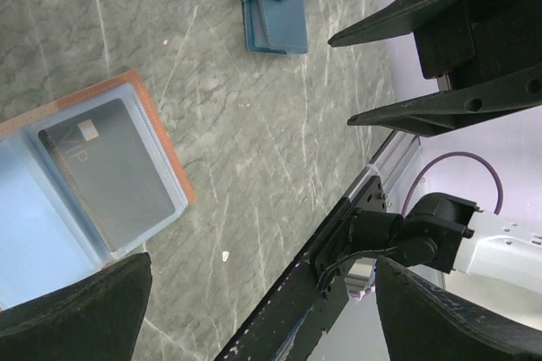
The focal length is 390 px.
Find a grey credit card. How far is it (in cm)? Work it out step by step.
Pixel: (94, 144)
Edges: (78, 115), (147, 230)
Apparent size = √((147 − 78)² + (230 − 115)²) = 134 px
Actual size ≈ 8.4 cm
Depth = focal length × actual size ÷ apparent size = 390 × 8.4 ÷ 134 = 24.4 cm
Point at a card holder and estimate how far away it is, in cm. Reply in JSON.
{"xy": [274, 17], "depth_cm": 34.3}
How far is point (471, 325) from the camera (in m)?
0.082
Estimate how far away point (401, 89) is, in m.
0.660
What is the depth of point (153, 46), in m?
0.281
